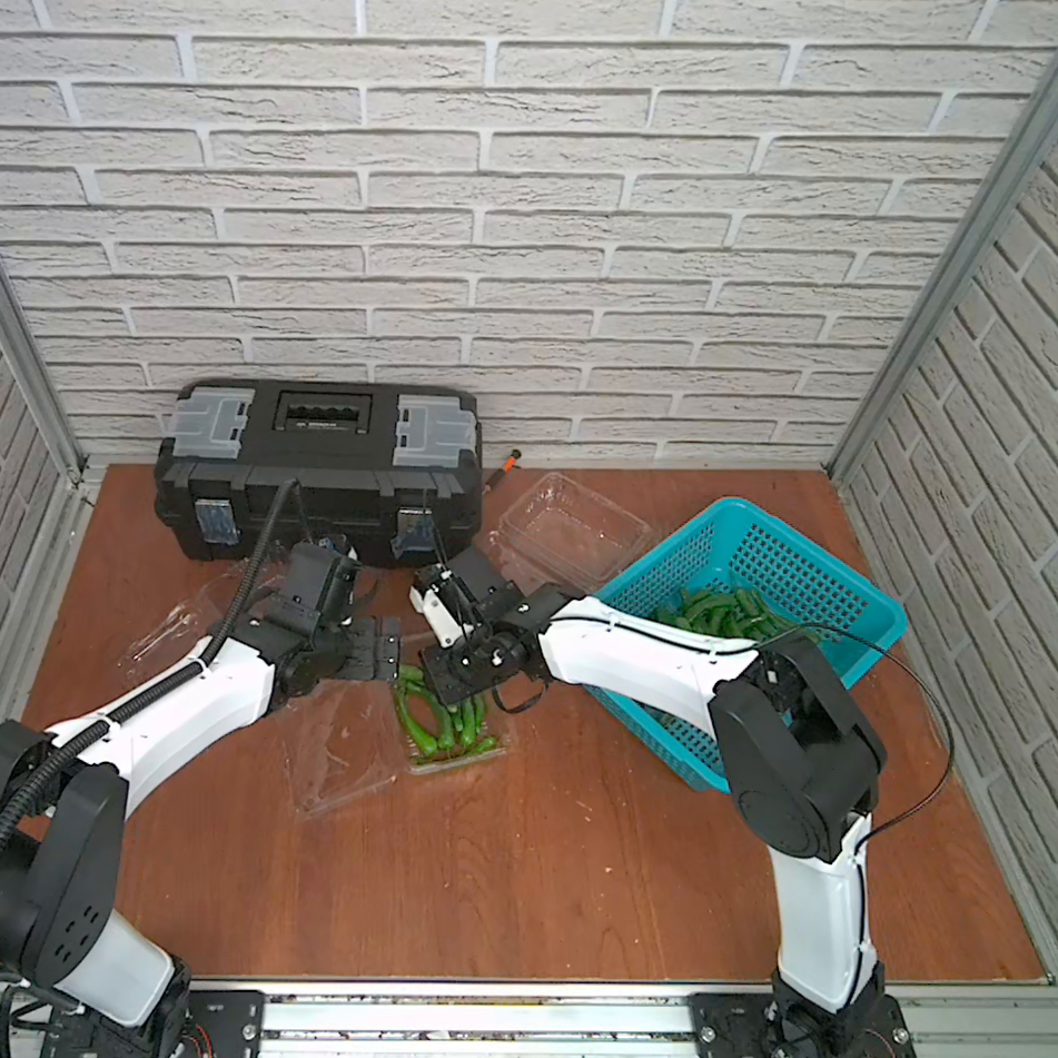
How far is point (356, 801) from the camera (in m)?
0.897
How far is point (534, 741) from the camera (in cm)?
95.3
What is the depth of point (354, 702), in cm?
95.3
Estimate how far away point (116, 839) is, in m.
0.465
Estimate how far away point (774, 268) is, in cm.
102.6
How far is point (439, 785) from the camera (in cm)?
91.9
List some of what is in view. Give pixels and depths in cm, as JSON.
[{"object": "black plastic toolbox", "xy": [247, 464], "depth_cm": 98.8}, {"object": "aluminium front rail", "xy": [318, 1038], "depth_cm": 76.7}]
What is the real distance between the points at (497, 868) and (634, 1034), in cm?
19.5
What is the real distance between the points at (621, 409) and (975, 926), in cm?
75.4
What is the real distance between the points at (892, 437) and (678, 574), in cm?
40.6
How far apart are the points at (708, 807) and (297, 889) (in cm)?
46.0
